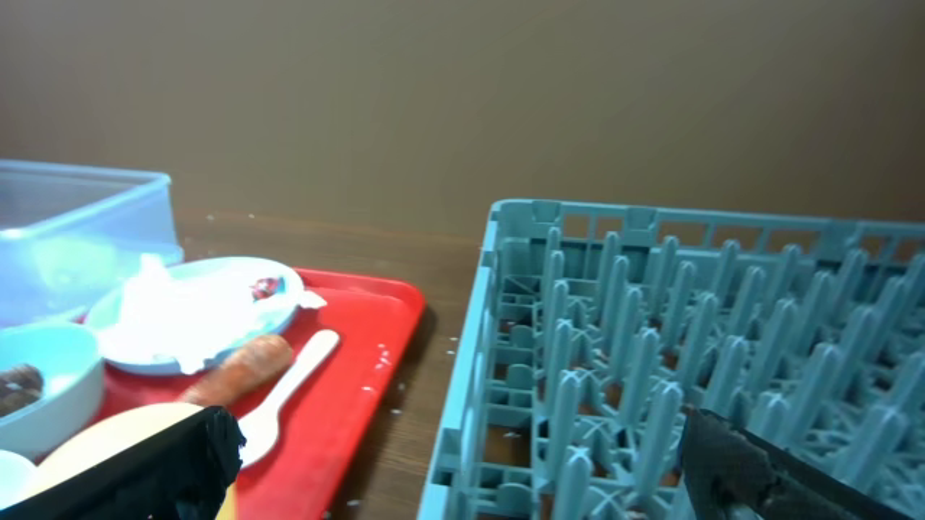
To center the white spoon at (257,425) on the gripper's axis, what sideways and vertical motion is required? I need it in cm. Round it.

Aligning the claw with the white spoon at (257,425) in the gripper's frame takes 14 centimeters to the left and 16 centimeters down.

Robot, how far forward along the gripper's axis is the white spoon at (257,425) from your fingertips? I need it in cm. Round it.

Roughly 17 centimeters ahead of the tips.

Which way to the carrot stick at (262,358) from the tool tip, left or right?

Should be left.

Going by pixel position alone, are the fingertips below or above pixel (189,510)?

In the image, the fingertips are above pixel (189,510).

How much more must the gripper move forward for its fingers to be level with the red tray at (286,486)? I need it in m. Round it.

The red tray at (286,486): 0.13 meters.

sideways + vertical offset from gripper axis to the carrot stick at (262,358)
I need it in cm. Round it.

Move the gripper 15 centimeters to the left and 14 centimeters down.

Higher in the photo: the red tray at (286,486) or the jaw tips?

In the photo, the jaw tips appear higher than the red tray at (286,486).

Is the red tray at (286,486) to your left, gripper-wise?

yes

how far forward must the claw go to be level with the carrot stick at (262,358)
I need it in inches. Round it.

Around 8 inches forward.

